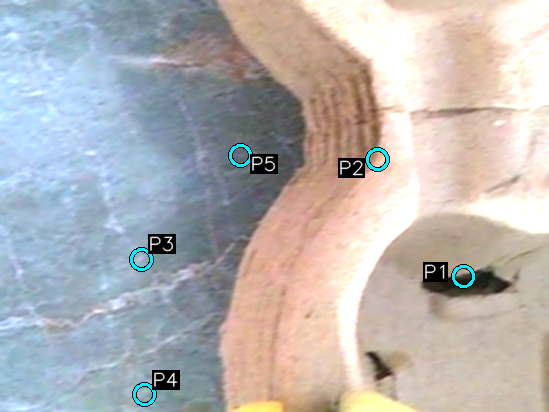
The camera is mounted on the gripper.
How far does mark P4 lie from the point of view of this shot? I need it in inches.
6.2 in.
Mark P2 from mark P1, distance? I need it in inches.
2.2 in.
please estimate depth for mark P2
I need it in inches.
3.8 in.
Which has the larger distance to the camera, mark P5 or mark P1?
Mark P5.
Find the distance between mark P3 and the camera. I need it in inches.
6.2 in.
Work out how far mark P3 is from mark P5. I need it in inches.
1.3 in.
